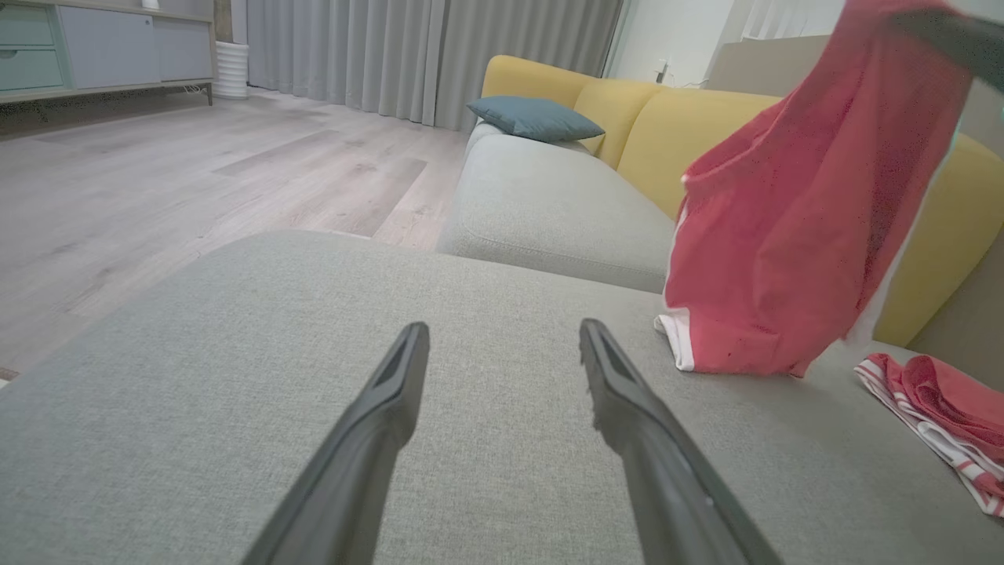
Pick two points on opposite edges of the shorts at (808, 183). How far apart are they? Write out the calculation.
Actual size ≈ 14.2 cm
Edges: (720, 143), (911, 230)
Size in the image = √((911 - 720)² + (230 - 143)²) = 210 px
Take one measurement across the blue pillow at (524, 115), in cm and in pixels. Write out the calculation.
Actual size ≈ 64.6 cm
Edges: (468, 103), (603, 133)
Size in the image = √((603 - 468)² + (133 - 103)²) = 138 px
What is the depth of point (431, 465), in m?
0.218
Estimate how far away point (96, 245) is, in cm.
92.3
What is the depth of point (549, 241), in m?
0.657
